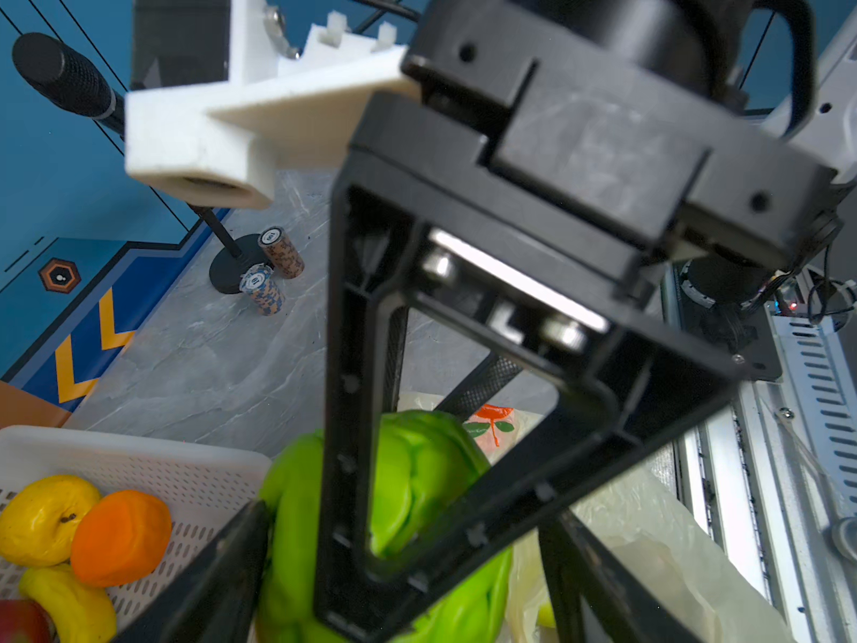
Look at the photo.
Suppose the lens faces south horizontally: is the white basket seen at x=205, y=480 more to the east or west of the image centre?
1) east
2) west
1) east
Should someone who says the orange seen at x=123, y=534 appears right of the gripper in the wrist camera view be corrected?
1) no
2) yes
2) yes
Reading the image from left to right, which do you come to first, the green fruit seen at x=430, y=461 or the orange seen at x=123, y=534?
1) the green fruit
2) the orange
2) the orange
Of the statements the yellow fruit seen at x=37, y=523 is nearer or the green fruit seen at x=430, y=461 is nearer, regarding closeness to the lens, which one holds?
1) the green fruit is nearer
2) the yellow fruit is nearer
1) the green fruit is nearer
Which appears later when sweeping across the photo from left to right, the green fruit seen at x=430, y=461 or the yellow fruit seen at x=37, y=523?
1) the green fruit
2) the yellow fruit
1) the green fruit
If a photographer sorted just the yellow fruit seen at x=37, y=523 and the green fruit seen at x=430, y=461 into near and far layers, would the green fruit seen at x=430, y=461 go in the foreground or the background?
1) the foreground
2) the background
1) the foreground
